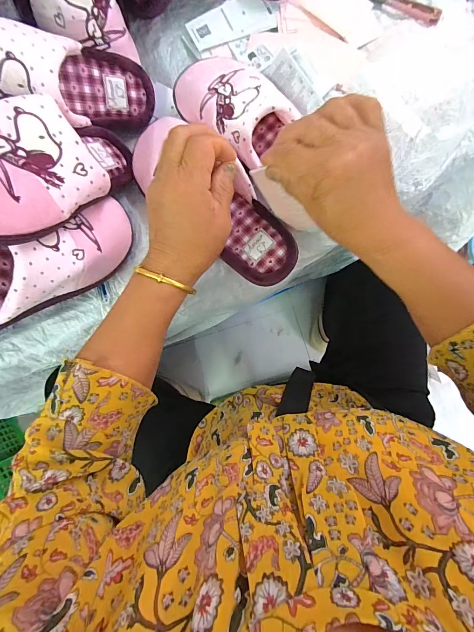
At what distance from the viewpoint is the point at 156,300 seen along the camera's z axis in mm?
284

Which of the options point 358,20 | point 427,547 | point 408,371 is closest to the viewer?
point 427,547

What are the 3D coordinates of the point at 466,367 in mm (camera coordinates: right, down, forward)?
(195, 43, 264)

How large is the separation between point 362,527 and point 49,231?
0.356 meters

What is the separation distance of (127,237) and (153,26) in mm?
302

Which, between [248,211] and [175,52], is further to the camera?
[175,52]

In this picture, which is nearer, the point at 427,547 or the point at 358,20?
the point at 427,547

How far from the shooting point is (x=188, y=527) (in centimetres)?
21.9

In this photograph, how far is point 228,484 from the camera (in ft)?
0.775

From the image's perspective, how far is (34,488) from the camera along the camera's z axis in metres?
0.240

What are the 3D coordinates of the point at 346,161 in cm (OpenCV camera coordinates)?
(8.2, -11.6, 23.4)

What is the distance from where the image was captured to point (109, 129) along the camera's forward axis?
0.395m

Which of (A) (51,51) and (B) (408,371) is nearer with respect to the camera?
(A) (51,51)

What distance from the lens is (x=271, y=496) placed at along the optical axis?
224 millimetres

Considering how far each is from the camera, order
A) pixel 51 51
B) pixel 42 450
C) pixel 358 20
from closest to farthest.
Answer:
pixel 42 450, pixel 51 51, pixel 358 20

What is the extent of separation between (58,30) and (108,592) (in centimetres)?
52.6

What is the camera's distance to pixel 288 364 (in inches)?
34.95

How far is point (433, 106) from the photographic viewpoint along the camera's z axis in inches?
13.69

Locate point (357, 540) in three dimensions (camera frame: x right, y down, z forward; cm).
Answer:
(6.9, 12.7, 18.0)

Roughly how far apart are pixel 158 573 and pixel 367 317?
447mm

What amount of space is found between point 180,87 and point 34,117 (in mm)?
182

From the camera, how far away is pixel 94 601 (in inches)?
7.52

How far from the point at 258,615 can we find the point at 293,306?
0.783 meters
